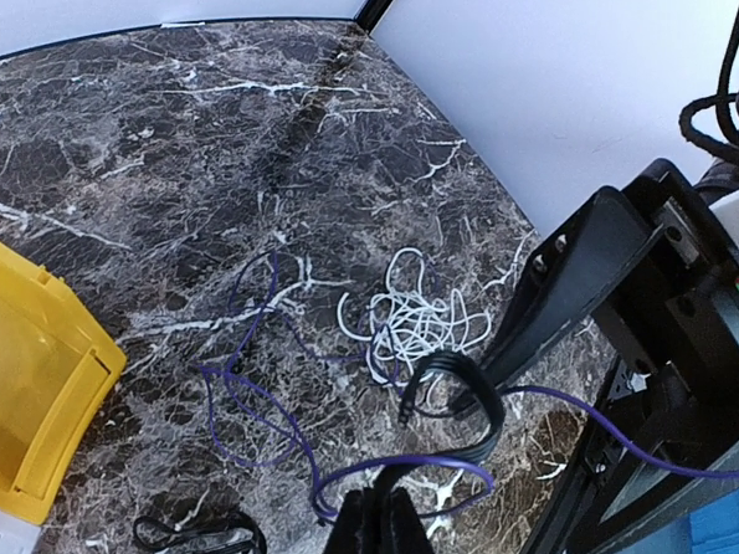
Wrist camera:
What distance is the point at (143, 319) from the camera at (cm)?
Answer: 27.5
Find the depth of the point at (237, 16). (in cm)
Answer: 52.8
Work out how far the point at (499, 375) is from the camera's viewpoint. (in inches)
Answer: 4.5
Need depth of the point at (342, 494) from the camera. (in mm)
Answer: 289
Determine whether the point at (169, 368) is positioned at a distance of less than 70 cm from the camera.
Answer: Yes.
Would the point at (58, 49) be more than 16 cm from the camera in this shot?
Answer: Yes.
